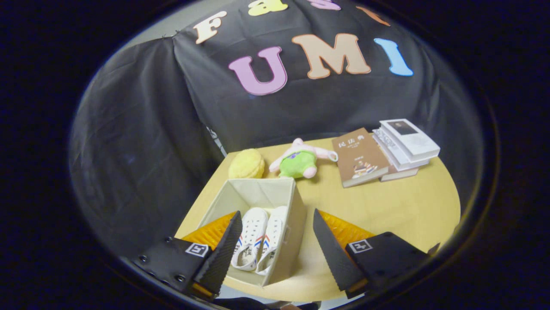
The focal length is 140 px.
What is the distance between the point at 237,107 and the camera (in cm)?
78.3

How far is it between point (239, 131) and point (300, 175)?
0.59 metres

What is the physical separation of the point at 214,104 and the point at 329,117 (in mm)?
713

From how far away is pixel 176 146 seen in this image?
670mm

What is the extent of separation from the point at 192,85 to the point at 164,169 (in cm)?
63.1

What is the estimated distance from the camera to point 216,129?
35.40 inches

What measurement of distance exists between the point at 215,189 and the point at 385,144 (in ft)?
2.60

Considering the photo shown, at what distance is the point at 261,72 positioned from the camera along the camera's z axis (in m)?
0.63

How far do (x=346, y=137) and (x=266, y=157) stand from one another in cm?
40.8

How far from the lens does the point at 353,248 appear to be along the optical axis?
0.204 ft

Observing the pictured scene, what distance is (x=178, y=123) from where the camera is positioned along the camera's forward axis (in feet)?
2.20

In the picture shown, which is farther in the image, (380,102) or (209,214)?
(380,102)

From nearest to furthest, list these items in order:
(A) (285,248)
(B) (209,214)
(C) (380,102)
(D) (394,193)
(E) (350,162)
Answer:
(A) (285,248), (B) (209,214), (D) (394,193), (E) (350,162), (C) (380,102)

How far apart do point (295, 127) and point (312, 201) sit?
0.54 metres

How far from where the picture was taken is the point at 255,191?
1.260 feet

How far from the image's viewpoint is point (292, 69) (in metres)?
0.58

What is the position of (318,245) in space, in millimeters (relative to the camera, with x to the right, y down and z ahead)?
(109, 263, 305)

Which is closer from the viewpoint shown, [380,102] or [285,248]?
[285,248]

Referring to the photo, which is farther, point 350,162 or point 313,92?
point 313,92

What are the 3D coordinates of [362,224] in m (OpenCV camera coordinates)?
(0.238, 0.208, 0.312)

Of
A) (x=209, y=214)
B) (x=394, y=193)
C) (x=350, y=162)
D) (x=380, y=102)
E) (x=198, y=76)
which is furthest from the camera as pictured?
(x=198, y=76)

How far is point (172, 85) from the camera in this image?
56.1cm

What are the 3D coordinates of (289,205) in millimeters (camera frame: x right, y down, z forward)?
(21, 99, 257)
